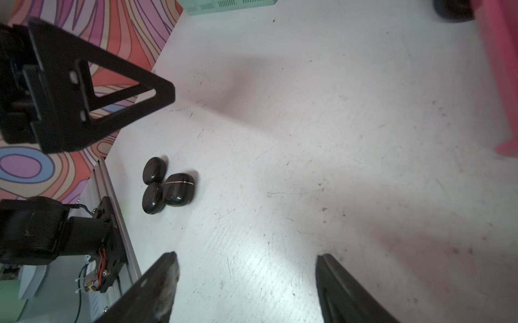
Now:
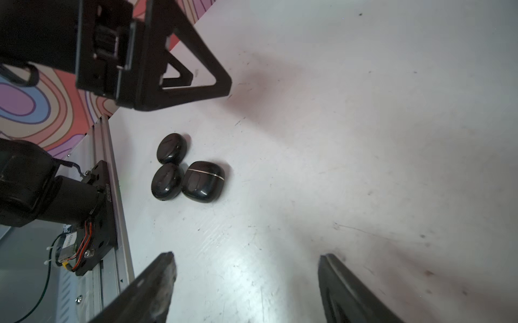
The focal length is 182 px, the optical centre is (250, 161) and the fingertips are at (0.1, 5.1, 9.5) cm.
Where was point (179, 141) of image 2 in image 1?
[158, 163]
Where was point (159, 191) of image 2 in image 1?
[148, 207]
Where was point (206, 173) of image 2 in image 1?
[178, 182]
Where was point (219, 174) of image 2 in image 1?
[187, 180]
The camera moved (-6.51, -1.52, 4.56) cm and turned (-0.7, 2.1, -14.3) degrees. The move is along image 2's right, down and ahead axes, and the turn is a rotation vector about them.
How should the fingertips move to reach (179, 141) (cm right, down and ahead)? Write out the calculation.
Match in image 1: (158, 163)
Lens distortion: small
Corrected for the turn = (158, 163) rotated by (0.7, -2.1, 14.3) degrees = (152, 137)
Disparity in x = 152 - 179 = -27 px
Pixels from centre = 152 - 250 = -98 px
Depth = (focal length * move right - pixels from centre * move ahead) / disparity = (182 * (-6.51) - (-98) * 4.56) / (-27) = (-1184.82 - (-446.88)) / (-27) = -737.94 / (-27) = 27.3 cm
Right of the camera ≈ -10.7 cm
Down from the camera ≈ -2.7 cm
Offset = (right, down, depth) - fingertips = (-10.7, -2.7, 27.3) - (0.1, 5.1, 9.5) = (-10.8, -7.8, 17.8) cm
Would the fingertips close on that exact spot? no
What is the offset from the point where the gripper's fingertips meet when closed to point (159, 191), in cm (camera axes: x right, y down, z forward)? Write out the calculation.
Match in image 1: (148, 207)
Lens distortion: small
Corrected for the turn = (148, 207) rotated by (0.7, -2.1, 14.3) degrees = (131, 178)
Disparity in x = 131 - 159 = -28 px
Pixels from centre = 131 - 250 = -119 px
Depth = (focal length * move right - pixels from centre * move ahead) / disparity = (182 * (-6.51) - (-119) * 4.56) / (-28) = (-1184.82 - (-542.64)) / (-28) = -642.18 / (-28) = 22.9 cm
Right of the camera ≈ -11.4 cm
Down from the camera ≈ 3.5 cm
Offset = (right, down, depth) - fingertips = (-11.4, 3.5, 22.9) - (0.1, 5.1, 9.5) = (-11.5, -1.6, 13.4) cm
Would the fingertips close on that exact spot? no
